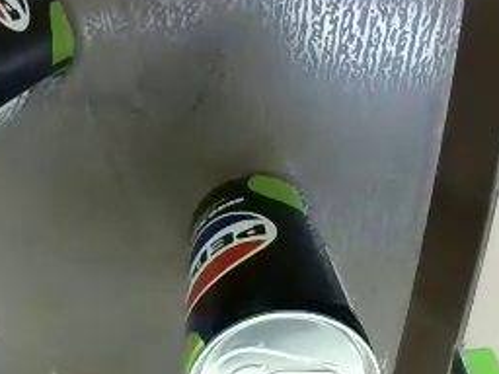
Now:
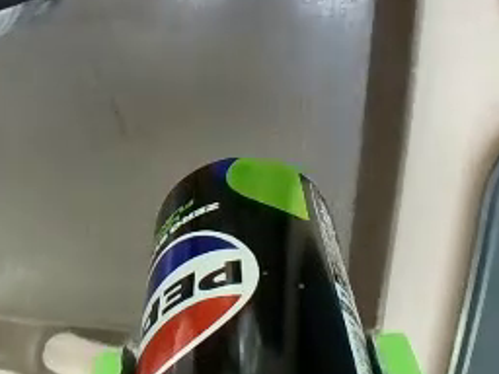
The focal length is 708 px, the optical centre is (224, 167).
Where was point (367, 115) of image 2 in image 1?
[430, 228]
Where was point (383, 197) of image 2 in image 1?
[441, 321]
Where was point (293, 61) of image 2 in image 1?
[351, 162]
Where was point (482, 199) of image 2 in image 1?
out of view
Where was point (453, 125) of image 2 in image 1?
out of view
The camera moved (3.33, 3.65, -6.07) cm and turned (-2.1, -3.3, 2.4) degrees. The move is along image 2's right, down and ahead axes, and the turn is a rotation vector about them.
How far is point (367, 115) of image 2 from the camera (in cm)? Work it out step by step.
Match in image 1: (430, 228)
Lens distortion: too large to triangulate
Depth ≈ 34.4 cm
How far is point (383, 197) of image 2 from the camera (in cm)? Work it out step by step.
Match in image 1: (441, 321)
Lens distortion: too large to triangulate
Depth ≈ 34.8 cm
